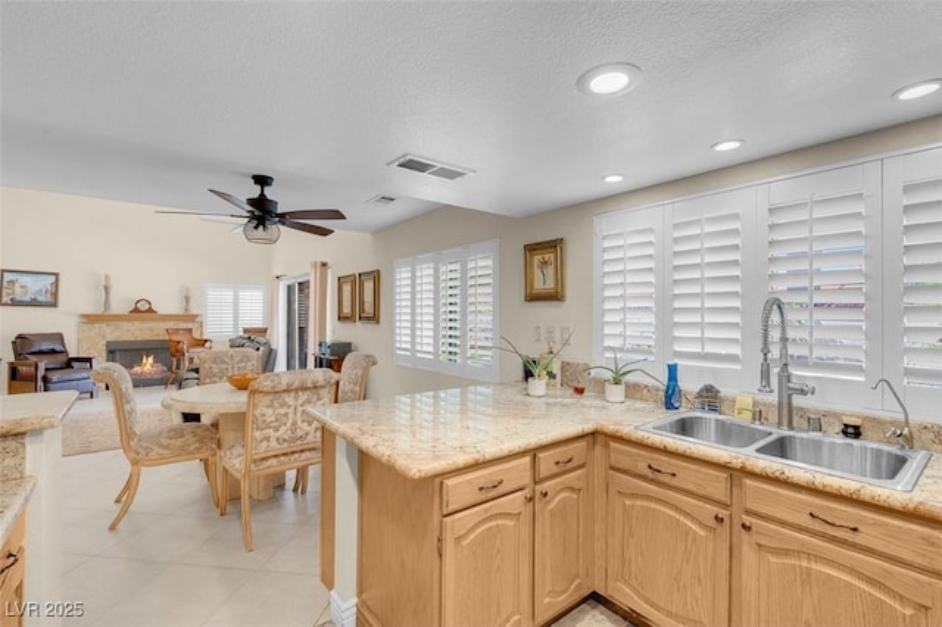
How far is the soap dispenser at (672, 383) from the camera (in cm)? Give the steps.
Edges: (672, 362), (672, 410)
Real size ≈ 26.1 cm
Size in pixels = 410 - 362 = 48 px
Focal length ≈ 440 px
Distance = focal length × real size / size in pixels = 440 × 26.1 / 48 = 239.2 cm
